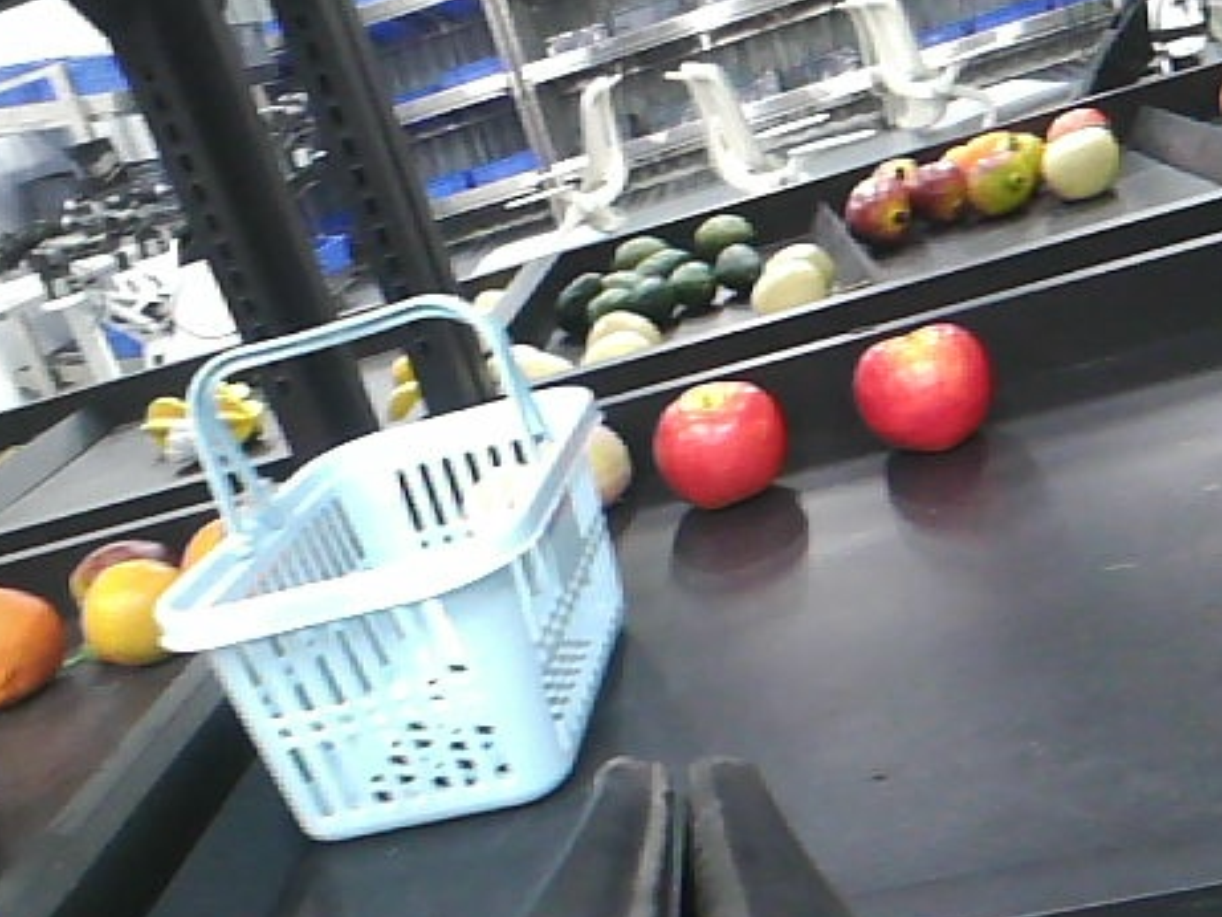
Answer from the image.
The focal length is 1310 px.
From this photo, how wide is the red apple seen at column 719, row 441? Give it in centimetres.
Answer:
~9.9 cm.
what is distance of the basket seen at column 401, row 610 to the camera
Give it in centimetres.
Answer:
~61.9 cm.
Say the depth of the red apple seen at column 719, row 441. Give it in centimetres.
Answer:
~94.9 cm.
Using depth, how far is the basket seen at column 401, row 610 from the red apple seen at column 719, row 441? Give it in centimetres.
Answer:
~38.2 cm.
